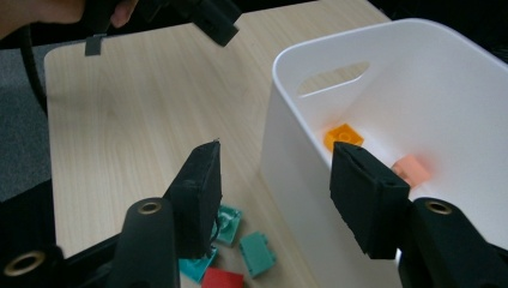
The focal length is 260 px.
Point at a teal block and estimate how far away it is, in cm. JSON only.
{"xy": [260, 258], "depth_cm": 21.9}
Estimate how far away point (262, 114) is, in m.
0.347
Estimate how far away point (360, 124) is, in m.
0.328
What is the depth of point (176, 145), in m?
0.309
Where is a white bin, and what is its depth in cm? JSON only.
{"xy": [424, 105], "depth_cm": 26.3}
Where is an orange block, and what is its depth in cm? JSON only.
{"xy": [407, 168], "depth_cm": 27.6}
